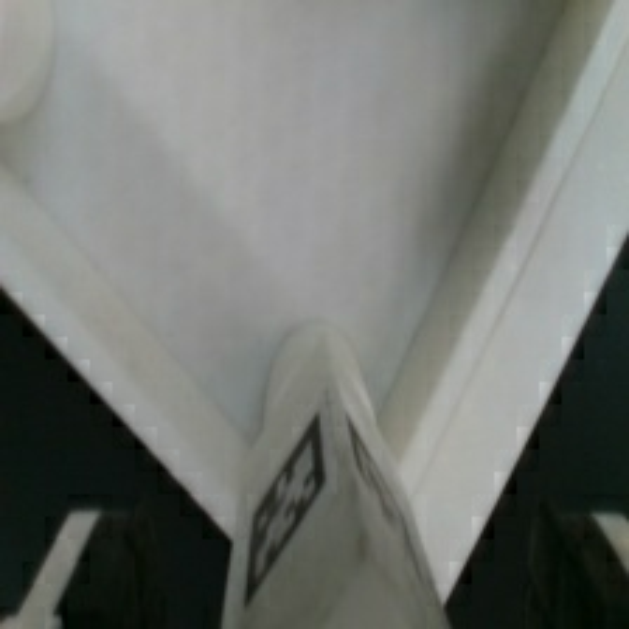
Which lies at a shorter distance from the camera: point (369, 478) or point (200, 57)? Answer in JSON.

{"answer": "point (369, 478)"}

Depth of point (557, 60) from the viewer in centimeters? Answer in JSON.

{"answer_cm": 13}

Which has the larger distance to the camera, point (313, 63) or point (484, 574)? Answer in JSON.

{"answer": "point (484, 574)"}

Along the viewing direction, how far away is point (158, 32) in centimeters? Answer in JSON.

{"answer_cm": 13}

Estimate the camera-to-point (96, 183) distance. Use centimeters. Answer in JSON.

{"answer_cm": 14}

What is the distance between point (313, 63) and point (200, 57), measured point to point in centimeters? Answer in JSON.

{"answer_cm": 3}

